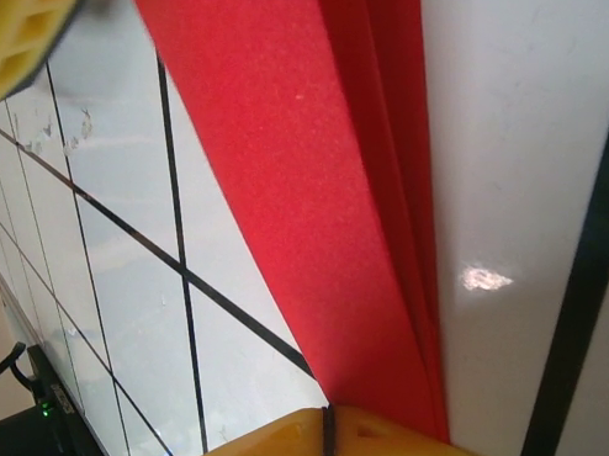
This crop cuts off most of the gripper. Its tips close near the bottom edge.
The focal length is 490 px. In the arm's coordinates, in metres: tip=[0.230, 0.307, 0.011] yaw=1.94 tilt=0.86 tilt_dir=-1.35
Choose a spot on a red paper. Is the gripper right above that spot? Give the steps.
Red paper: at (284, 139)
Spot straight below the gripper: (348, 424)
Offset right in the image ≈ -0.002 m
Offset up in the image ≈ 0.056 m
Image right, in the arm's axes = (cos(yaw), sin(yaw)) = (cos(1.94), sin(1.94)) = (-0.361, 0.933)
Image up, in the arm's axes = (-sin(yaw), cos(yaw)) = (-0.933, -0.361)
Move = offset right · image right + offset up · image up = -0.002 · (-0.361, 0.933) + 0.056 · (-0.933, -0.361) = (-0.052, -0.022) m
Target = tip + move = (0.230, 0.307) + (-0.052, -0.022) = (0.178, 0.285) m
Length of the move = √((-0.052)² + (-0.022)²) = 0.056 m
Lined up (within 0.02 m)? 0.056 ≥ 0.02, so no
